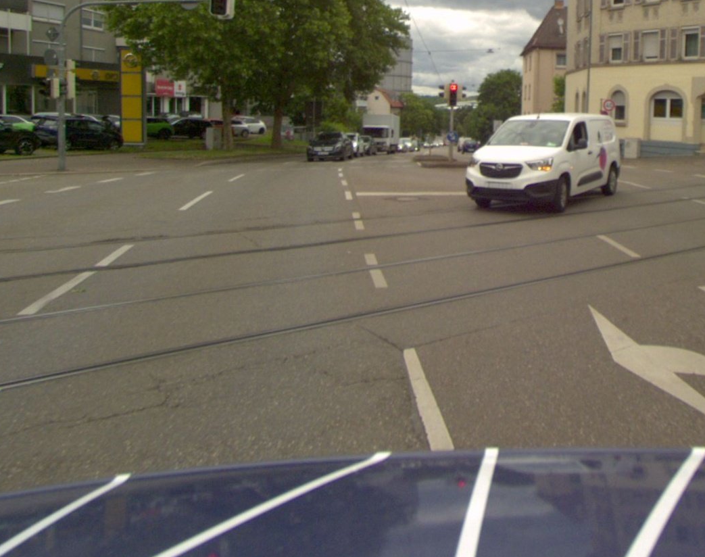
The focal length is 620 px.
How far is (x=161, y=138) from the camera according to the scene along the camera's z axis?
43192 millimetres

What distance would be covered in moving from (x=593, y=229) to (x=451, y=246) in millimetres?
2700

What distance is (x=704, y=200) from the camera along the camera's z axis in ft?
40.9

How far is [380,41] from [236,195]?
33614 mm

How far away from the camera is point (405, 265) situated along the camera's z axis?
7747 millimetres

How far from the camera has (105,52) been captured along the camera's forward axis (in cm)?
5140

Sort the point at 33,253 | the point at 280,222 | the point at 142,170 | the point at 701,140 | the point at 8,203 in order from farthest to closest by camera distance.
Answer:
the point at 701,140 > the point at 142,170 > the point at 8,203 > the point at 280,222 > the point at 33,253

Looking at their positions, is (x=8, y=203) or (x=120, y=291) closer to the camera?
(x=120, y=291)

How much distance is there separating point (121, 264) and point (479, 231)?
16.2 feet

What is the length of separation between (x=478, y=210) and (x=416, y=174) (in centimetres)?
883

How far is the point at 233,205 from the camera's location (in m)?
13.1

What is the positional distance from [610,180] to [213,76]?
28881 mm

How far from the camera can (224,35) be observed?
3046 cm

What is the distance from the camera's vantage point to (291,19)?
3486 cm

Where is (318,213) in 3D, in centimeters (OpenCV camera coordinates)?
(-53, -119, 1164)

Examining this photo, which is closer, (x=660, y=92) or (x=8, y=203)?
(x=8, y=203)

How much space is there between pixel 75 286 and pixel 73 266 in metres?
0.94

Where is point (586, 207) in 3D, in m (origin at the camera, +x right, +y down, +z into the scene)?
(4.71, -1.32, 11.69)

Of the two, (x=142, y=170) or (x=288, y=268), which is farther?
(x=142, y=170)

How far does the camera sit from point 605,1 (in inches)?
1160

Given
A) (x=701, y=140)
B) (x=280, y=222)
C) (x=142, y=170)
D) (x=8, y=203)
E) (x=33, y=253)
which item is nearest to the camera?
(x=33, y=253)

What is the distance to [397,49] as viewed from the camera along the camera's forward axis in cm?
4592

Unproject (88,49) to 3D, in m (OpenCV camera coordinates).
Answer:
(-19.35, -17.49, 49.66)
